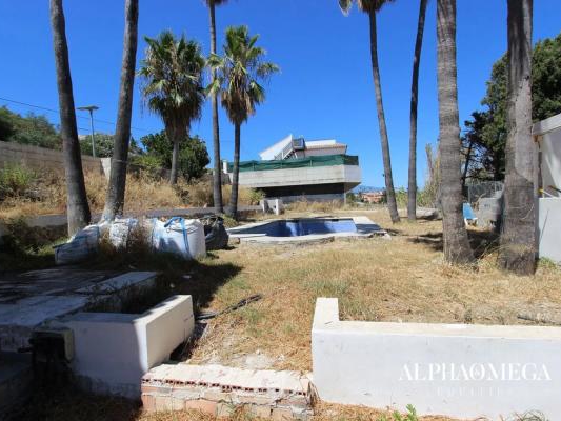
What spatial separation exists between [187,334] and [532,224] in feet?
15.3

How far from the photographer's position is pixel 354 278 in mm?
4626

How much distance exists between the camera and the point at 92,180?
1124 cm

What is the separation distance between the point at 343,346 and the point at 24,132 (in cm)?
3064

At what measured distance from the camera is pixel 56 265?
582 centimetres

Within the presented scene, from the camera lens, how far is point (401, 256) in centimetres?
620

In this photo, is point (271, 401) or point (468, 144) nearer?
point (271, 401)

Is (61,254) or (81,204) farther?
(81,204)

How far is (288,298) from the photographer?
412 centimetres

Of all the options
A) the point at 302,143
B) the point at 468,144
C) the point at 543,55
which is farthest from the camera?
the point at 302,143

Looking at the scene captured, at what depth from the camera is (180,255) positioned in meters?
6.22

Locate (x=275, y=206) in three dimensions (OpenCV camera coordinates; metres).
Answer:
(-0.34, -0.23, 22.05)

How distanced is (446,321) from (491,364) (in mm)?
1131

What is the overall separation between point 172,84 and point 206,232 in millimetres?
10000

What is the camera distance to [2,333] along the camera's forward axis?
276cm

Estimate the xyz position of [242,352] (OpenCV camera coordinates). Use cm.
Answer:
(-33, 121, 309)

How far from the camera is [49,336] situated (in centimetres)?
260

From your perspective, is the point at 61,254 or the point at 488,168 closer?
the point at 61,254

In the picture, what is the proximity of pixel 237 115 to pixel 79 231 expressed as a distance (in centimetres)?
915

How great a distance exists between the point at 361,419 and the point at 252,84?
1380 centimetres

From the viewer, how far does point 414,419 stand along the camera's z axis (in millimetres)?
2173

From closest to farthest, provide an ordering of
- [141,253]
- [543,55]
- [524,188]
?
1. [524,188]
2. [141,253]
3. [543,55]

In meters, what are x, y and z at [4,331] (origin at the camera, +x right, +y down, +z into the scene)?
(-2.17, 0.95, 2.77)
